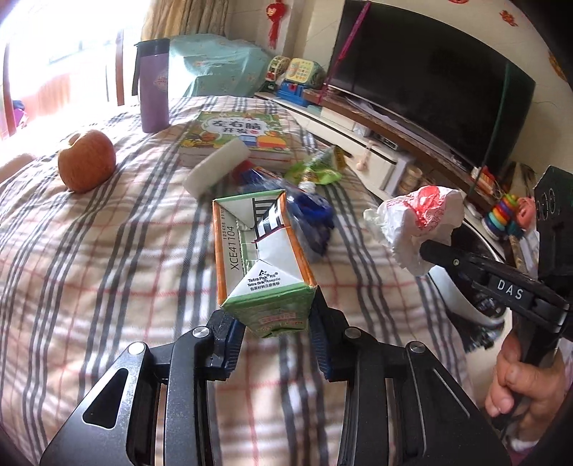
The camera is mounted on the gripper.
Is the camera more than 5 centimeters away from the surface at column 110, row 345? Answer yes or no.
Yes

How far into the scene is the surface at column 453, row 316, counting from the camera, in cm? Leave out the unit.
17.5

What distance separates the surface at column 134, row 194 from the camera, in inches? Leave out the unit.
9.0

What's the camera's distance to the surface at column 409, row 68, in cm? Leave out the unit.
79.5

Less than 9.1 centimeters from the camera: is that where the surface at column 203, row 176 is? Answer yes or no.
No

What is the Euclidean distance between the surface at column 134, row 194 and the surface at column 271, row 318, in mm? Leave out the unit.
238

